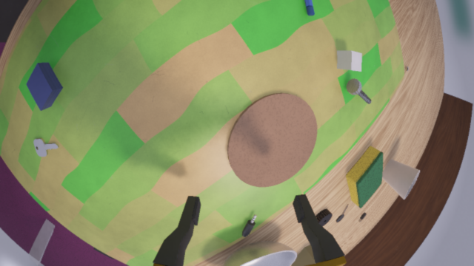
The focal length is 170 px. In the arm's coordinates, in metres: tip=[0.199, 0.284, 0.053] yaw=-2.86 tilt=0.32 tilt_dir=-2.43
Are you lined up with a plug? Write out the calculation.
Plug: pixel (249, 226)
Spot straight below the gripper: (234, 176)
Gap right in the picture ~ 0.015 m
Gap up in the picture ~ -0.075 m
Picture right, in the arm's axes = (cos(yaw), sin(yaw)) = (cos(-2.86), sin(-2.86)) = (-0.961, -0.278)
Picture up, in the arm's axes = (-sin(yaw), cos(yaw)) = (0.278, -0.961)
Move = gap right * picture right + gap up * picture up = 0.015 * (-0.961, -0.278) + (-0.075) * (0.278, -0.961) = (-0.035, 0.068) m
Goal = tip + move = (0.199, 0.284) + (-0.035, 0.068) = (0.164, 0.352) m
Length of the move = sqrt((-0.035)**2 + 0.068**2) = 0.076 m
Lined up (within 0.02 m)? 0.076 >= 0.02, so no
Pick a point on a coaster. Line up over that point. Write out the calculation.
Coaster: pixel (272, 140)
Spot straight below the gripper: (234, 176)
Gap right in the picture ~ 0.035 m
Gap up in the picture ~ 0.037 m
Picture right, in the arm's axes = (cos(yaw), sin(yaw)) = (cos(-2.86), sin(-2.86)) = (-0.961, -0.278)
Picture up, in the arm's axes = (-sin(yaw), cos(yaw)) = (0.278, -0.961)
Move = gap right * picture right + gap up * picture up = 0.035 * (-0.961, -0.278) + 0.037 * (0.278, -0.961) = (-0.023, -0.045) m
Goal = tip + move = (0.199, 0.284) + (-0.023, -0.045) = (0.176, 0.239) m
Length of the move = sqrt((-0.023)**2 + (-0.045)**2) = 0.051 m
Lined up to begin with (within 0.02 m)? 0.051 >= 0.02, so no
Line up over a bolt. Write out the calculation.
Bolt: pixel (355, 89)
Spot straight below the gripper: (234, 176)
Gap right in the picture ~ 0.135 m
Gap up in the picture ~ 0.090 m
Picture right, in the arm's axes = (cos(yaw), sin(yaw)) = (cos(-2.86), sin(-2.86)) = (-0.961, -0.278)
Picture up, in the arm's axes = (-sin(yaw), cos(yaw)) = (0.278, -0.961)
Move = gap right * picture right + gap up * picture up = 0.135 * (-0.961, -0.278) + 0.090 * (0.278, -0.961) = (-0.105, -0.124) m
Goal = tip + move = (0.199, 0.284) + (-0.105, -0.124) = (0.094, 0.160) m
Length of the move = sqrt((-0.105)**2 + (-0.124)**2) = 0.162 m
Lined up to begin with (within 0.02 m)? 0.162 >= 0.02, so no
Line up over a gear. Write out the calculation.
Gear: pixel (324, 216)
Spot straight below the gripper: (234, 176)
Gap right in the picture ~ 0.152 m
Gap up in the picture ~ -0.117 m
Picture right, in the arm's axes = (cos(yaw), sin(yaw)) = (cos(-2.86), sin(-2.86)) = (-0.961, -0.278)
Picture up, in the arm's axes = (-sin(yaw), cos(yaw)) = (0.278, -0.961)
Move = gap right * picture right + gap up * picture up = 0.152 * (-0.961, -0.278) + (-0.117) * (0.278, -0.961) = (-0.179, 0.070) m
Goal = tip + move = (0.199, 0.284) + (-0.179, 0.070) = (0.020, 0.354) m
Length of the move = sqrt((-0.179)**2 + 0.070**2) = 0.192 m
Lined up to begin with (within 0.02 m)? 0.192 >= 0.02, so no
